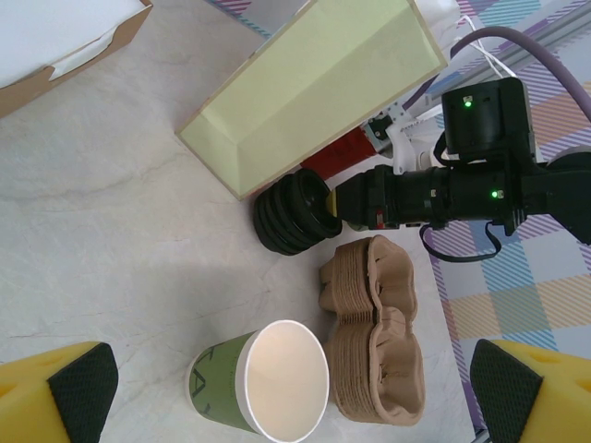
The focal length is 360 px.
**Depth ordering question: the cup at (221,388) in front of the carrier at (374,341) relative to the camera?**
yes

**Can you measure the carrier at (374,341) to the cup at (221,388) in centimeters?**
18.0cm

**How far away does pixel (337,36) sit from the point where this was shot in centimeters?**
28.5cm

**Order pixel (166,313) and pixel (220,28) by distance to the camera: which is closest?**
pixel (166,313)

